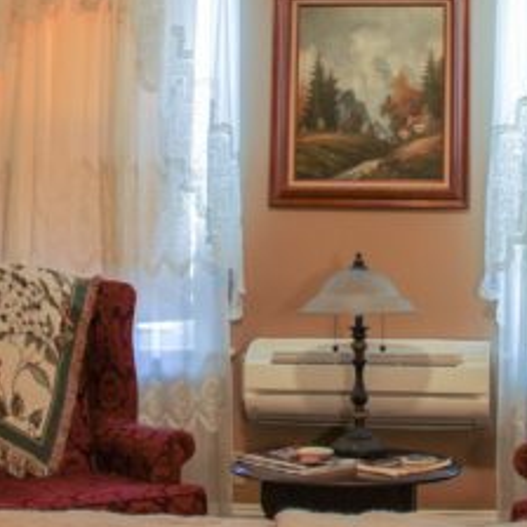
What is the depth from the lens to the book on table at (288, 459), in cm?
337.4
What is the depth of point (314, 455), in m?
3.46
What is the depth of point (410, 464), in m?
3.39
